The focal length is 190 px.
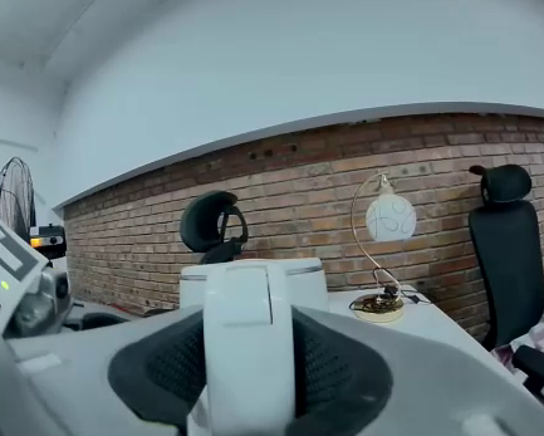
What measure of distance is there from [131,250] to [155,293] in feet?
1.074

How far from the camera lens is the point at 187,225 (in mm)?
429

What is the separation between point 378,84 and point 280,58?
416mm

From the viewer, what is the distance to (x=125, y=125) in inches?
35.65

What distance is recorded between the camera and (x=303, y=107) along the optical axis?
25.43 inches

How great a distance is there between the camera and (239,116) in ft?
2.330

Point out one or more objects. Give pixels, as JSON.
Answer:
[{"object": "upright handle", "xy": [248, 361]}]

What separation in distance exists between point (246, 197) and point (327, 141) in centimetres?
42.6

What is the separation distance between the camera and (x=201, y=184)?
0.903 meters

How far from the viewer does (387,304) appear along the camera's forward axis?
0.475m

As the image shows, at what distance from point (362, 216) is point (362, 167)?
0.644 ft

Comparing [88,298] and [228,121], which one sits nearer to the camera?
[228,121]

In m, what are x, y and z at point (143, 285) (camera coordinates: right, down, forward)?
(-0.791, 0.432, 0.999)

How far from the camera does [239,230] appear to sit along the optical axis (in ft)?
2.721

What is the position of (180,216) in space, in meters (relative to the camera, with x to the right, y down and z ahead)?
(-0.483, -0.005, 0.931)

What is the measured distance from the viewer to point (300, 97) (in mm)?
648

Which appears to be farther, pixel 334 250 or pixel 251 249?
pixel 251 249
